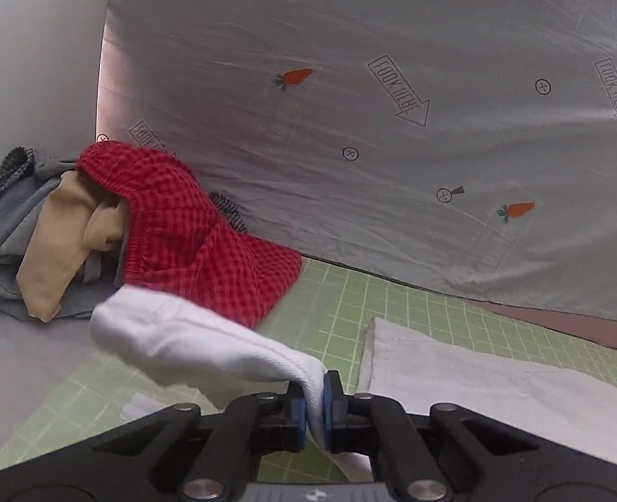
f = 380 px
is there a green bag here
nope

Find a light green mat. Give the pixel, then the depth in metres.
<422, 311>, 0.542m

